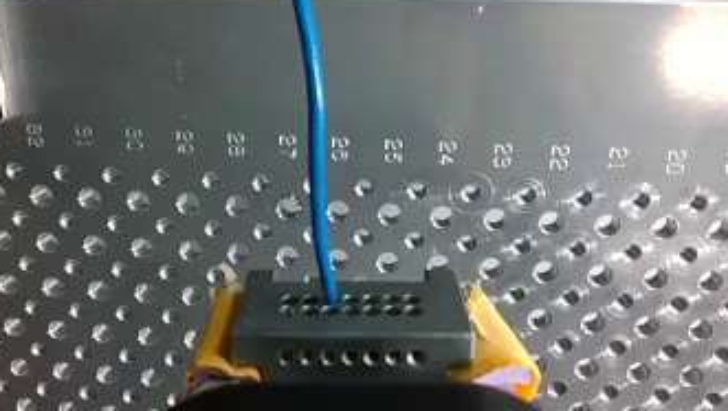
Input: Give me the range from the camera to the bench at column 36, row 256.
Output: Somewhere near 10.7 inches.
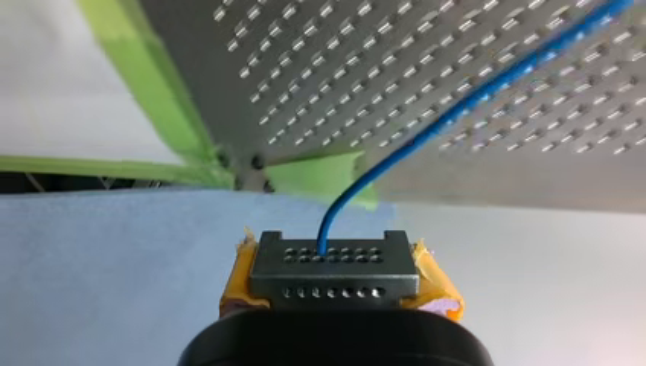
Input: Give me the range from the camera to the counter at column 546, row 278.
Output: Somewhere near 24.3 inches.
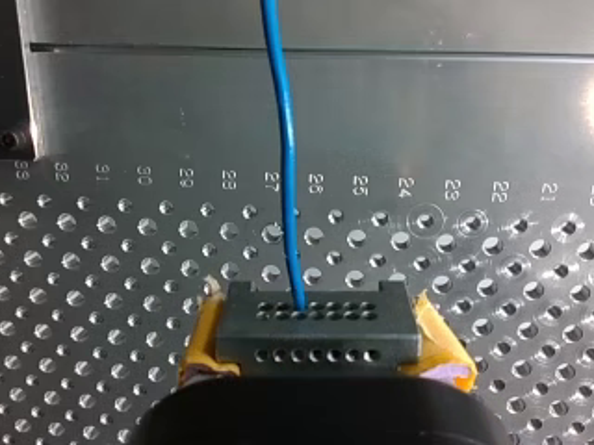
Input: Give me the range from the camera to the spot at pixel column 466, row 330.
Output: Somewhere near 10.3 inches.
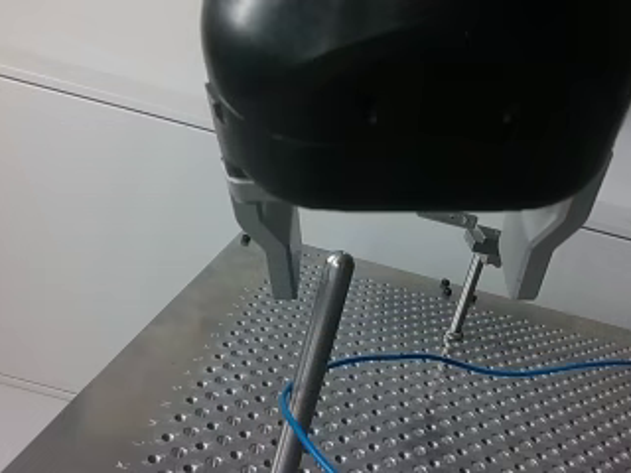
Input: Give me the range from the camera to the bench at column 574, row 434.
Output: Somewhere near 17.6 inches.
